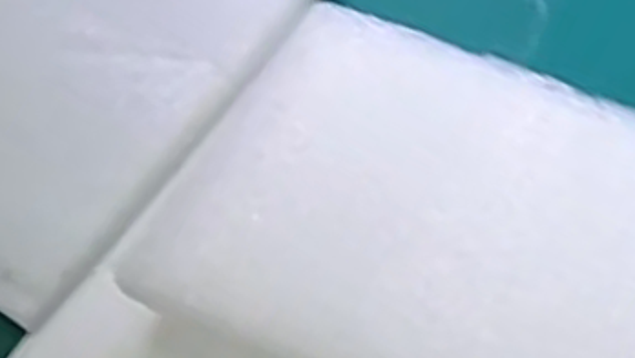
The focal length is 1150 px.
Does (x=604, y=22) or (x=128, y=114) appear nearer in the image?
(x=128, y=114)

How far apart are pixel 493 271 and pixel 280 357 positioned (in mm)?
84

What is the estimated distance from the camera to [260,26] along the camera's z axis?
493 mm

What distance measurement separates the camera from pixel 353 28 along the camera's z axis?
497mm

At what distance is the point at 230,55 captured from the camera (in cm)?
48.6

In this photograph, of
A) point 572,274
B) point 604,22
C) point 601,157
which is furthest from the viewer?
point 604,22

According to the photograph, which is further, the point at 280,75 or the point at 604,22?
the point at 604,22

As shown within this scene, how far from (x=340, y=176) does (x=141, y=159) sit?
0.282 feet

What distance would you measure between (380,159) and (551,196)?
0.06m

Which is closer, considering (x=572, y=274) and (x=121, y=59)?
(x=572, y=274)

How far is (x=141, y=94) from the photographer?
47.7 centimetres

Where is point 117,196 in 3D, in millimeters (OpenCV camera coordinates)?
(-79, 7, 452)

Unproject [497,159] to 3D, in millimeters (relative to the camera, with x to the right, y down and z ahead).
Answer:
(68, -7, 448)

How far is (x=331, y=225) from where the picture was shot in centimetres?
40.5

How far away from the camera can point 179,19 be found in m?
0.50

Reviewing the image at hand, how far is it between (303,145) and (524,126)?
9.2 centimetres

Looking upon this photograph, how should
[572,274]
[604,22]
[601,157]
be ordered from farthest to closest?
[604,22] > [601,157] > [572,274]

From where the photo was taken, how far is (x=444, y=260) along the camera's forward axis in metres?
0.40

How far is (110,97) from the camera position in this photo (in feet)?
1.56

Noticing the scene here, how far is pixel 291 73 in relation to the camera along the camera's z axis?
469 mm

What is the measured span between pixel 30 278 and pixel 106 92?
91 millimetres

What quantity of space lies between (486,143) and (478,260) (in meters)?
0.07

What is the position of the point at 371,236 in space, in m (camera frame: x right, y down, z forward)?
(0.018, 0.020, 0.405)
